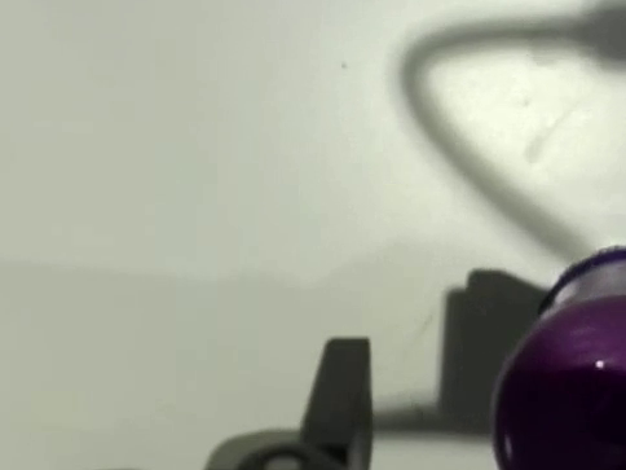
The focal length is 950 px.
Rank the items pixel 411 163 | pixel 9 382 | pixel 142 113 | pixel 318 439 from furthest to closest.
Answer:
pixel 9 382, pixel 142 113, pixel 411 163, pixel 318 439

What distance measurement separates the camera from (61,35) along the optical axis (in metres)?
0.238

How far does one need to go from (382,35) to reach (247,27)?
0.032 meters

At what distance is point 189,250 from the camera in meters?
0.235

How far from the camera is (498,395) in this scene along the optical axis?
15.4cm

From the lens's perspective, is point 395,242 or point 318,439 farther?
point 395,242

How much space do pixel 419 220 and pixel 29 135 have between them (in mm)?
101

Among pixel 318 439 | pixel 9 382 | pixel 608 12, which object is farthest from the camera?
pixel 9 382

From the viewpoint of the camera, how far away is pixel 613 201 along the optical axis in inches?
7.69

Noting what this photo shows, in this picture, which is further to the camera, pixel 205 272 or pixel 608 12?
pixel 205 272

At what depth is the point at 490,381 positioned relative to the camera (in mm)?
212

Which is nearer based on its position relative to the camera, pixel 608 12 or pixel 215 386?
pixel 608 12

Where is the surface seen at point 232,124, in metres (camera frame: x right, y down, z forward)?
(-0.018, -0.026, 0.225)

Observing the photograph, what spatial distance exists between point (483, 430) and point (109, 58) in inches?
4.88

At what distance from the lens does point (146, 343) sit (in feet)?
0.799

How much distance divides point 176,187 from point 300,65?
4.3 centimetres

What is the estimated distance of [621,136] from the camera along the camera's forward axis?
193 mm

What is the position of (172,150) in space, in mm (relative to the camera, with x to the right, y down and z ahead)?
(-32, -20, 232)

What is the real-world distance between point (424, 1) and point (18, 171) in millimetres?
112

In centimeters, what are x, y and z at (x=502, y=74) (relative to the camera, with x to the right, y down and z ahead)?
(4.1, -3.4, 20.0)

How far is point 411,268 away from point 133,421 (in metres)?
0.085

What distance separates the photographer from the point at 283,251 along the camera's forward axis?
22.6 centimetres

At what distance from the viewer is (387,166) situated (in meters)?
0.213
